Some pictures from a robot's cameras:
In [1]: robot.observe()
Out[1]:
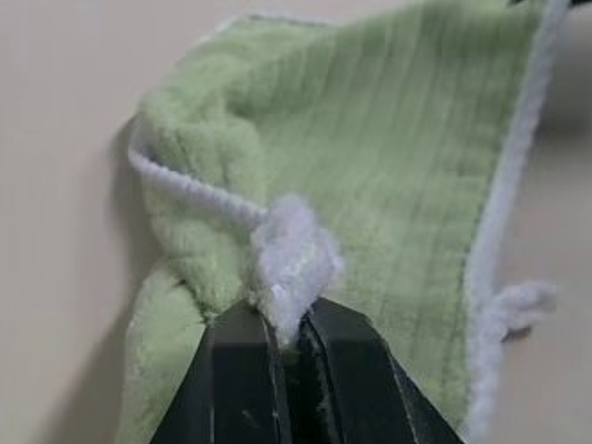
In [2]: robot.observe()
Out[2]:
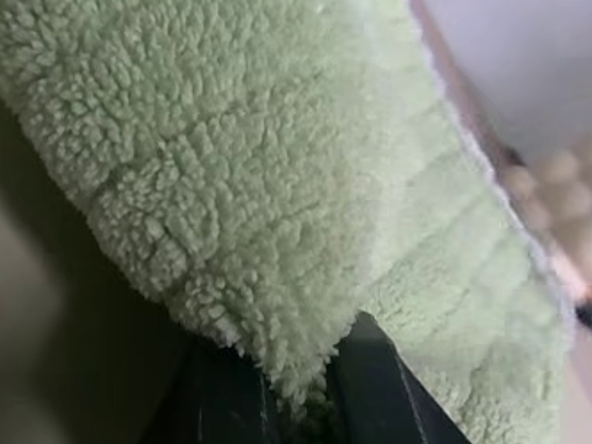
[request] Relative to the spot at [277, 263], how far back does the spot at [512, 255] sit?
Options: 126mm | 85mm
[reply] 85mm
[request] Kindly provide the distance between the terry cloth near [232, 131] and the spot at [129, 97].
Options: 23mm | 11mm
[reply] 11mm
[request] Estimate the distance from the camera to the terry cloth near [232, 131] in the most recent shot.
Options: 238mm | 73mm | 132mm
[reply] 73mm
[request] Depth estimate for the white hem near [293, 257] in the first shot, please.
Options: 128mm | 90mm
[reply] 90mm
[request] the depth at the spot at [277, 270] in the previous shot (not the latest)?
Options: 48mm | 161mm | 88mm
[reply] 88mm
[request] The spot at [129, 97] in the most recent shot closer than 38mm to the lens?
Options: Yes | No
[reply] No
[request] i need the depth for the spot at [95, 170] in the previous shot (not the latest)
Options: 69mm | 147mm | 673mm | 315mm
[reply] 315mm
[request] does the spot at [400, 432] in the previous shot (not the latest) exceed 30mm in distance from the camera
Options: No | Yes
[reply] Yes
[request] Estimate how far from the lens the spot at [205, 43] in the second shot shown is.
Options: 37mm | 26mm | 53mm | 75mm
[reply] 75mm
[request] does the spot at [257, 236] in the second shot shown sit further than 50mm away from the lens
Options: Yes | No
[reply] Yes
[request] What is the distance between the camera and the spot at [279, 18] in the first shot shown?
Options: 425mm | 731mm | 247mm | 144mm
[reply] 425mm
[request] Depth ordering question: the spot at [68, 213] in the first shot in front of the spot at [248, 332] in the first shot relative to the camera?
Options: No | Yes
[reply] No
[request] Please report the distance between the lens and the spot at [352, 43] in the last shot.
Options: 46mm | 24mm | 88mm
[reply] 88mm
